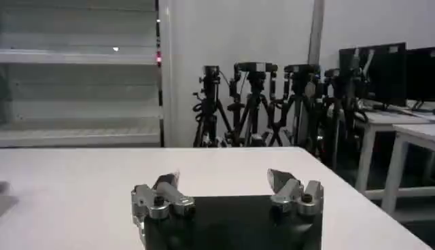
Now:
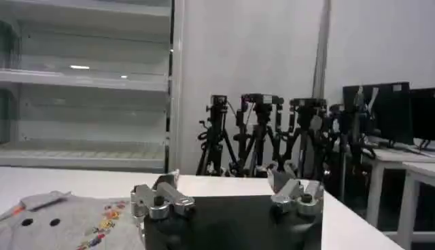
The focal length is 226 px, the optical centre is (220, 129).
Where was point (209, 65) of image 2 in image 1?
[200, 34]
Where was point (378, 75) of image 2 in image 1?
[376, 36]
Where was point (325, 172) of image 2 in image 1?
[318, 137]
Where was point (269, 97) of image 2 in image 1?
[262, 65]
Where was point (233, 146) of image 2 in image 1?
[227, 115]
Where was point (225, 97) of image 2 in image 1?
[217, 67]
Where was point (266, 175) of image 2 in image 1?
[261, 143]
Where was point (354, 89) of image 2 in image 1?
[350, 52]
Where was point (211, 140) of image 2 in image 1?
[206, 112]
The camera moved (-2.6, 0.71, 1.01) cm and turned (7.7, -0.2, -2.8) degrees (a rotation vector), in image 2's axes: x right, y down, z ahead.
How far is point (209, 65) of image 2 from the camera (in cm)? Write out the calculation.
In image 1: (200, 34)
Lens distortion: small
With the camera's turn undone = (200, 34) rotated by (-7.7, 0.2, 2.8) degrees = (205, 67)
Parallax in x = 205 − 209 = -4 px, too small to triangulate
Depth ≈ 164.0 cm
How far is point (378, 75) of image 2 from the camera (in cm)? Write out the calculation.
In image 1: (376, 36)
Lens distortion: small
With the camera's turn undone = (376, 36) rotated by (-7.7, 0.2, 2.8) degrees = (374, 77)
Parallax in x = 374 − 378 = -4 px, too small to triangulate
Depth ≈ 184.7 cm
